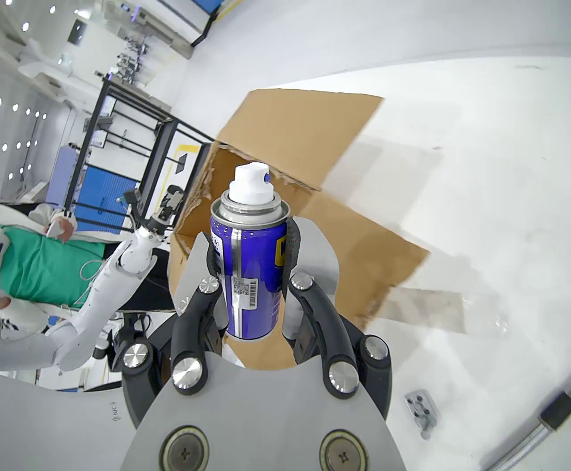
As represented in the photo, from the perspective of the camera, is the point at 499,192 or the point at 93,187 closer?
the point at 499,192

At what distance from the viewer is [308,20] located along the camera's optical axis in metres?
1.74

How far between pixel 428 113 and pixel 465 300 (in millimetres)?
278

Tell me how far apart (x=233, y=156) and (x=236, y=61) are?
2900 millimetres

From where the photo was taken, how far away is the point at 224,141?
0.42 metres

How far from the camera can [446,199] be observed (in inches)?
10.94

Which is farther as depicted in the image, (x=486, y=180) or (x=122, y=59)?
(x=122, y=59)

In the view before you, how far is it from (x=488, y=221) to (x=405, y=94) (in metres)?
0.25

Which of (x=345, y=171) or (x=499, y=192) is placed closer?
(x=499, y=192)

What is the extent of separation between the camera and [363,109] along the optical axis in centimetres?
22.5

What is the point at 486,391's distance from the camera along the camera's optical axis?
208 millimetres

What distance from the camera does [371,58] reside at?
1200mm

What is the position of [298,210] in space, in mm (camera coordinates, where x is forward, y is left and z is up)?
(460, -53, 40)

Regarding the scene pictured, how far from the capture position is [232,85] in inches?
99.20

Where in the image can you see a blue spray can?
(249,286)

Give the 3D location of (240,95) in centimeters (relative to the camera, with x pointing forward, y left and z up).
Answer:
(230.7, 34.4, 145.8)

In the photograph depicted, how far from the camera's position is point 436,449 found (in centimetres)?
22.5

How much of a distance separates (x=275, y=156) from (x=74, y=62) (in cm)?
590.4
